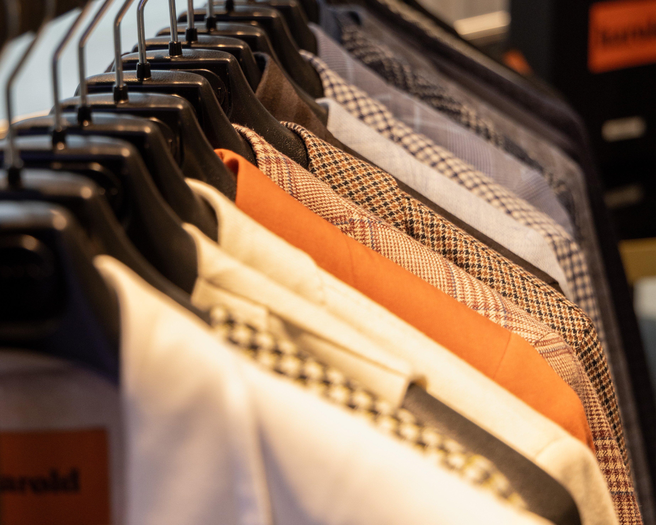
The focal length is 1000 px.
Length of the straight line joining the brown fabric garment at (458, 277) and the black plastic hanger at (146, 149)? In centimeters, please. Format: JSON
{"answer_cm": 17.7}

